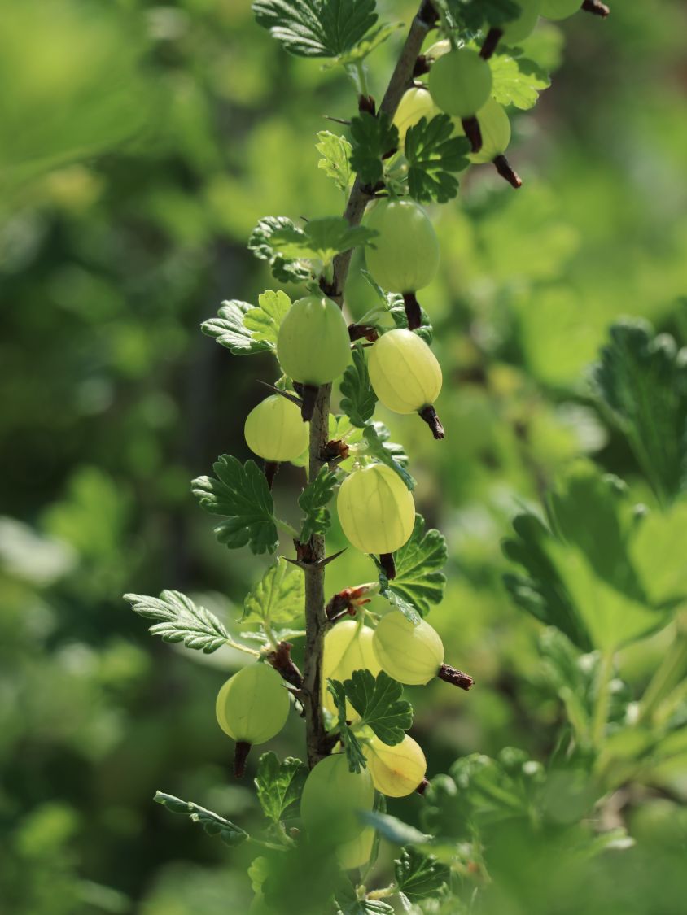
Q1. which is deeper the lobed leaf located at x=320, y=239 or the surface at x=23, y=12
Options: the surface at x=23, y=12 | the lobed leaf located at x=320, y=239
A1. the surface at x=23, y=12

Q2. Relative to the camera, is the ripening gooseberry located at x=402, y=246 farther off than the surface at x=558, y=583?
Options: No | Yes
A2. No

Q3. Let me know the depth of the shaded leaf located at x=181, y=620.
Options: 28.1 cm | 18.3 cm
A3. 28.1 cm

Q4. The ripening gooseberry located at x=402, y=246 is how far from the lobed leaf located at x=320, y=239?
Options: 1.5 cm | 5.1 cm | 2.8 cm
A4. 1.5 cm

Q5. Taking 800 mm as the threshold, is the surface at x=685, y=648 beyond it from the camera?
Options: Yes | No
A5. No

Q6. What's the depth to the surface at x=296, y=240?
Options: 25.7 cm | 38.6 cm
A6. 25.7 cm

